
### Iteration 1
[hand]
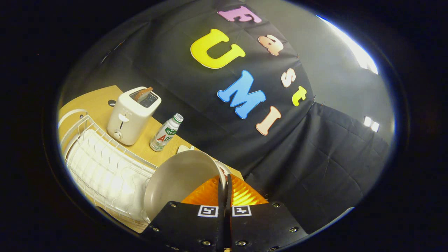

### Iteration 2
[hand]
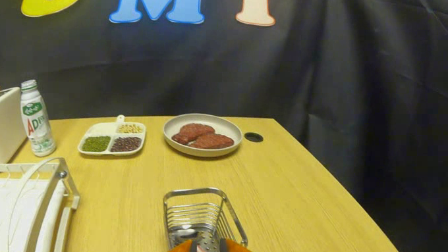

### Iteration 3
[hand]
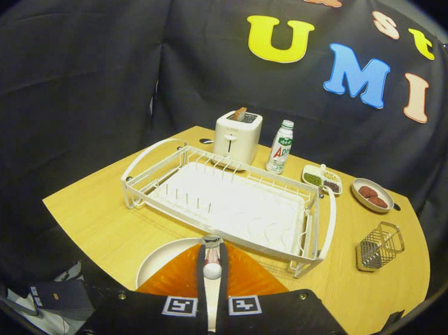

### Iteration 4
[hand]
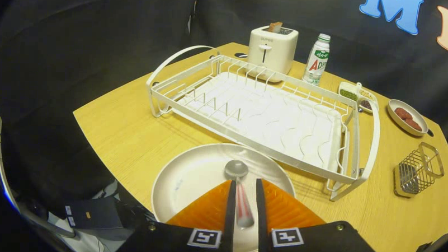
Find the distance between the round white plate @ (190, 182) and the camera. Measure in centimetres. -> 26.0
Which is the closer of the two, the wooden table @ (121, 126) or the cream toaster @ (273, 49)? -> wooden table
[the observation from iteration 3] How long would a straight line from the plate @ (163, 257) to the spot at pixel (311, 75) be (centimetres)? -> 96.5
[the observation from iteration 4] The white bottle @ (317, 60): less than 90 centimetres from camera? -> Yes
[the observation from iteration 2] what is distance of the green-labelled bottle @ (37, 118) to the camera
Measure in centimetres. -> 32.6
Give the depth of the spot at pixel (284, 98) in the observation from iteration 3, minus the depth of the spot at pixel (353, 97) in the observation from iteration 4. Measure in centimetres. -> 36.8
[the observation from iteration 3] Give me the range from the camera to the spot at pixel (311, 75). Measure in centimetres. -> 75.2
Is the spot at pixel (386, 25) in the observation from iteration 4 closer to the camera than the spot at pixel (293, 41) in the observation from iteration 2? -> Yes
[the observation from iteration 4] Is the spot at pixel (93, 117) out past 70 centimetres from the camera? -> No
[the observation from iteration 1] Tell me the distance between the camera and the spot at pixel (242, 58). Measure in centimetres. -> 65.6
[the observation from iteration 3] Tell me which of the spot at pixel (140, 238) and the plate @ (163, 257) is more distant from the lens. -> spot at pixel (140, 238)
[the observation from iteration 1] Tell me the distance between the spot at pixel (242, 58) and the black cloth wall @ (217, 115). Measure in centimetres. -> 52.1
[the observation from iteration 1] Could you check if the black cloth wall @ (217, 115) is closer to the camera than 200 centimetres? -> Yes
